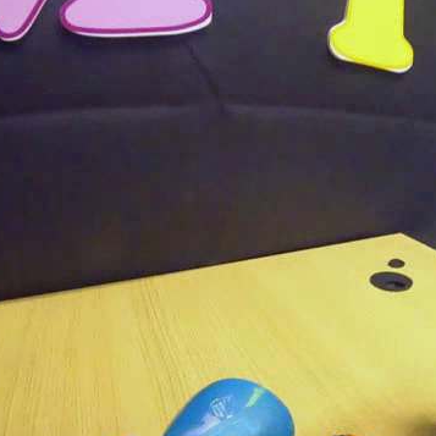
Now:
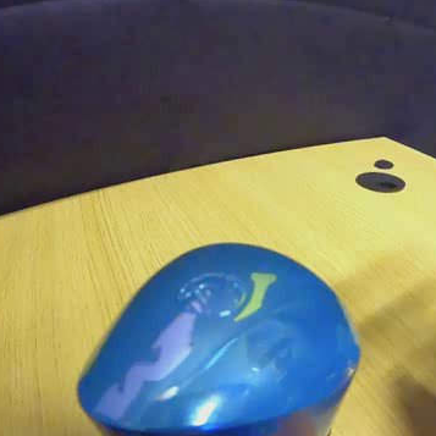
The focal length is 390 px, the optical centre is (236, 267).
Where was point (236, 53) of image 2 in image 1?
[270, 162]
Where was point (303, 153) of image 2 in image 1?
[325, 249]
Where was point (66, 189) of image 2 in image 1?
[116, 274]
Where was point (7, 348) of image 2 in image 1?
[71, 410]
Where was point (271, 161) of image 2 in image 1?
[296, 257]
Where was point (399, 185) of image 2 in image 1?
[408, 283]
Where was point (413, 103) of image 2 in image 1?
[426, 198]
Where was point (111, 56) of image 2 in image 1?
[164, 163]
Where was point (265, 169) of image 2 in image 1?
[291, 265]
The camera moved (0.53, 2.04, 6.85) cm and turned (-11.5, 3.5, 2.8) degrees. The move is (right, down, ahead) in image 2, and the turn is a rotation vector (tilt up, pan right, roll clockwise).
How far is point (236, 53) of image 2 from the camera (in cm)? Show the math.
Match in image 1: (270, 162)
Lens distortion: too large to triangulate
Depth: about 35.3 cm
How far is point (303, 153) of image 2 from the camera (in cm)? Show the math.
Match in image 1: (325, 249)
Lens distortion: too large to triangulate
Depth: about 48.4 cm
